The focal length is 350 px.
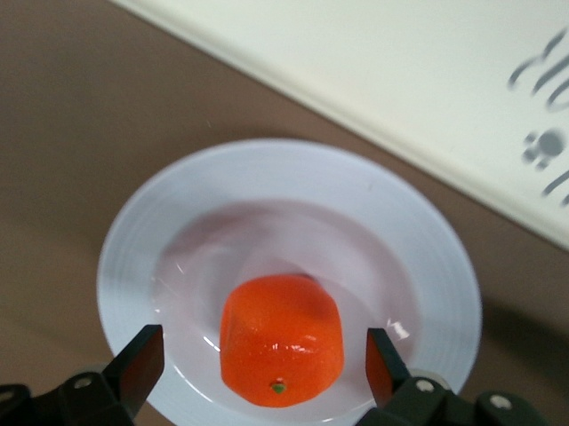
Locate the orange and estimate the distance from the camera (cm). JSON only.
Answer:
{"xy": [283, 333], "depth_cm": 16.6}

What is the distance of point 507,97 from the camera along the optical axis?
0.171 m

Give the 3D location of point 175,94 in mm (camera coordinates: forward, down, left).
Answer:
(194, -69, 63)

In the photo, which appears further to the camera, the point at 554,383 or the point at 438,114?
the point at 554,383

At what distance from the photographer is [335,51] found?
173mm

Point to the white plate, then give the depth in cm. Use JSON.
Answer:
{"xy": [400, 223], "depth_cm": 17.8}

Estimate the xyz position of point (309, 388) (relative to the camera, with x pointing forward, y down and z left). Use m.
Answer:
(0.170, 0.085, -0.011)

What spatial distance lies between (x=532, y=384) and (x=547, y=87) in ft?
0.615

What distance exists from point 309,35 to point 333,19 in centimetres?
1.4

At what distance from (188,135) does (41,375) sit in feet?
0.802

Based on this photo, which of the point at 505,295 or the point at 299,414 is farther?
the point at 299,414

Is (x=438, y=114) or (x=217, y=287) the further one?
(x=217, y=287)

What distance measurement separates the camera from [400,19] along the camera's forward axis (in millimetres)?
166

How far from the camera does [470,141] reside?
0.590 feet

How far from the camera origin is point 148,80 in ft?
0.633

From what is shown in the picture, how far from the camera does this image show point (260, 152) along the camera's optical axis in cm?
16.8

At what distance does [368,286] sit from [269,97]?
125mm

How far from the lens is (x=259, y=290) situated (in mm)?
186

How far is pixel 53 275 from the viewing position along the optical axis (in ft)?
0.810
